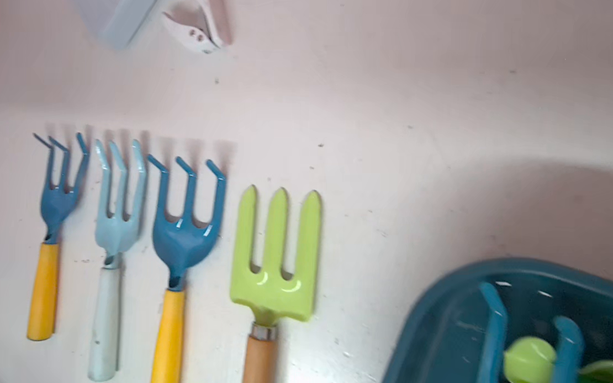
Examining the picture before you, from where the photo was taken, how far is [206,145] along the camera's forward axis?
1.061ft

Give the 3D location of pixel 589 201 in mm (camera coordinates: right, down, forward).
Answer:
(152, 6, 225)

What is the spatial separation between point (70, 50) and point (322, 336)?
1.321 ft

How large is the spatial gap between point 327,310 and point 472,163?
134 mm

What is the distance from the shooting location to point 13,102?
445 millimetres

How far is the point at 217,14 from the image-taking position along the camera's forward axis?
30.9cm

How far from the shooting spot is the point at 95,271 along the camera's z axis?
37.0 cm

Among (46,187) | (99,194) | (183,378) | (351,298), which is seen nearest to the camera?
(351,298)

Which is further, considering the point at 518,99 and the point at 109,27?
the point at 109,27

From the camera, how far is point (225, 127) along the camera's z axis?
0.317 meters

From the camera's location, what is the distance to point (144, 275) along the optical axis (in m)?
0.343

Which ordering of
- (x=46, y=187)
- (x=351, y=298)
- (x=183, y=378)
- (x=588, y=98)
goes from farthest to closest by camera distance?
(x=46, y=187) → (x=183, y=378) → (x=351, y=298) → (x=588, y=98)

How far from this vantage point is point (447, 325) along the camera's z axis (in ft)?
0.799

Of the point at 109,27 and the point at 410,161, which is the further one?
the point at 109,27

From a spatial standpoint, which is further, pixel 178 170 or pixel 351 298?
pixel 178 170

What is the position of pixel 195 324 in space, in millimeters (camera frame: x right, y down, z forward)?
(-101, 111, 318)

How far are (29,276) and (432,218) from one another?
458mm

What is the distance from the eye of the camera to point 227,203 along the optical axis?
0.312 meters

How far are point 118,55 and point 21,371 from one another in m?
0.377

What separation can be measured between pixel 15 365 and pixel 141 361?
22.5 cm

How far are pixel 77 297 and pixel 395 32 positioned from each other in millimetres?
396

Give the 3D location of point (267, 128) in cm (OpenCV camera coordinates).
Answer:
(-3.4, -4.7, 30.1)

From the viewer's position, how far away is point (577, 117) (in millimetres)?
230
